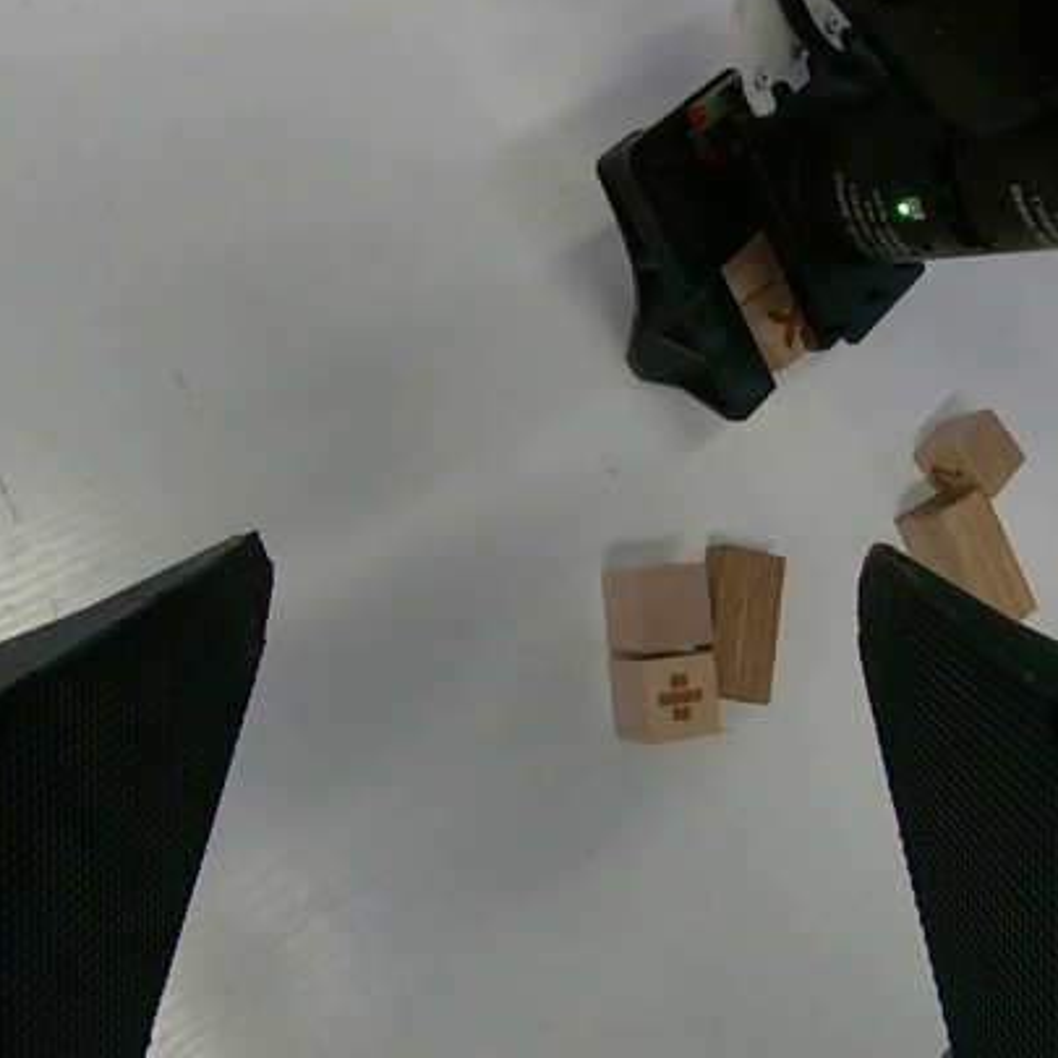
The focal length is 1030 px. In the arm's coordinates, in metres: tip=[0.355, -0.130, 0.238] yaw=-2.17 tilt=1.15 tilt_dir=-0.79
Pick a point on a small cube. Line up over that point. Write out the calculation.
Small cube: at (662, 693)
Where the gripper would land: (334, 627)
Offset right in the image ≈ 0.114 m
Offset up in the image ≈ -0.021 m
Image right, in the arm's axes = (cos(yaw), sin(yaw)) = (cos(-2.17), sin(-2.17)) = (-0.564, -0.826)
Image up, in the arm's axes = (-sin(yaw), cos(yaw)) = (0.826, -0.564)
Move = offset right · image right + offset up · image up = 0.114 · (-0.564, -0.826) + (-0.021) · (0.826, -0.564) = (-0.082, -0.082) m
New position = tip + move = (0.355, -0.130) + (-0.082, -0.082) = (0.273, -0.212) m
Distance to move = √((-0.082)² + (-0.082)²) = 0.116 m
Already lined up (within 0.02 m)? 0.116 ≥ 0.02, so no
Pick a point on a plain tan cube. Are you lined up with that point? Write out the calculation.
Plain tan cube: at (657, 602)
Where the gripper would land: (334, 627)
Offset right in the image ≈ 0.112 m
Offset up in the image ≈ 0.011 m
Image right, in the arm's axes = (cos(yaw), sin(yaw)) = (cos(-2.17), sin(-2.17)) = (-0.564, -0.826)
Image up, in the arm's axes = (-sin(yaw), cos(yaw)) = (0.826, -0.564)
Move = offset right · image right + offset up · image up = 0.112 · (-0.564, -0.826) + 0.011 · (0.826, -0.564) = (-0.054, -0.099) m
New position = tip + move = (0.355, -0.130) + (-0.054, -0.099) = (0.301, -0.229) m
Distance to move = √((-0.054)² + (-0.099)²) = 0.113 m
Lined up (within 0.02 m)? 0.113 ≥ 0.02, so no
